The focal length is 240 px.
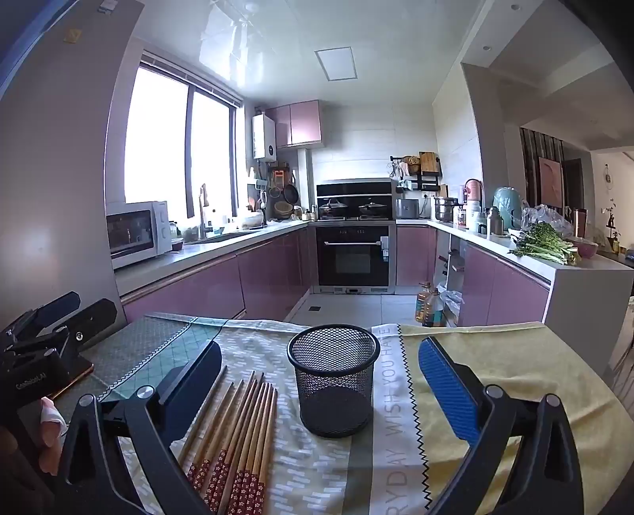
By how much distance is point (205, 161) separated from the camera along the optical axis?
1.882m

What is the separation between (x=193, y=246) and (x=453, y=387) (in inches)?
54.41

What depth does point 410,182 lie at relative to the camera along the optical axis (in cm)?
261.5

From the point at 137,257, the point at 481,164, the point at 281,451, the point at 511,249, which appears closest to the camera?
the point at 281,451

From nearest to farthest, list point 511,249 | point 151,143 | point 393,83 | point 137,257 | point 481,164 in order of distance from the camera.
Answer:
point 511,249
point 137,257
point 151,143
point 481,164
point 393,83

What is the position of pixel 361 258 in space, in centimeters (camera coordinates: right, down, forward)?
(44.2, -15.8, 251.9)

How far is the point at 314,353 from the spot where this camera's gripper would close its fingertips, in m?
0.131

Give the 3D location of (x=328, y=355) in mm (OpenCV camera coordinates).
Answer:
(10, 88, 250)

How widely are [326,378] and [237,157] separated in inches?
103.91

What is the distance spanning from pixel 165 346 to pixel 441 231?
206.4cm

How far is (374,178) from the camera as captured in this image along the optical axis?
266.8 centimetres

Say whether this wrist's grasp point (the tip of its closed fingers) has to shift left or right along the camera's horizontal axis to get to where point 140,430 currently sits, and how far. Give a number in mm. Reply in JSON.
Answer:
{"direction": "left", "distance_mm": 47}

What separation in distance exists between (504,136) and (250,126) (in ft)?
8.232

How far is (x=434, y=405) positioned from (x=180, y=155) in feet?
6.894

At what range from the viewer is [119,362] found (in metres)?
0.319

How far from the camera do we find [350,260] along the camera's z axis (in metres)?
2.553

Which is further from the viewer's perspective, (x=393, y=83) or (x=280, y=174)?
(x=280, y=174)

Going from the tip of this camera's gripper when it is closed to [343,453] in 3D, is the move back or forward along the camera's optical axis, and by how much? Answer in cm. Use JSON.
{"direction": "forward", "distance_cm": 6.3}

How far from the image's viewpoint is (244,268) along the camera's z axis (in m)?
1.324

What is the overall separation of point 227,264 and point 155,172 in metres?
0.968

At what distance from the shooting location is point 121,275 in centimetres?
63.3

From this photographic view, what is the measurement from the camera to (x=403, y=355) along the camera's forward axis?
13.52 inches

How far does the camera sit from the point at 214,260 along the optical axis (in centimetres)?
105.9

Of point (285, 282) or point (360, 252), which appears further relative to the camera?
point (360, 252)

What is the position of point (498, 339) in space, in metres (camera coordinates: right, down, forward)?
(0.318, 0.117, 0.334)

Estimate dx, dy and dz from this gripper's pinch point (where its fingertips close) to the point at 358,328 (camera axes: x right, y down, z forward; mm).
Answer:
(42, 23, 128)

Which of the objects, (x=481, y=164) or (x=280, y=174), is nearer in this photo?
(x=481, y=164)
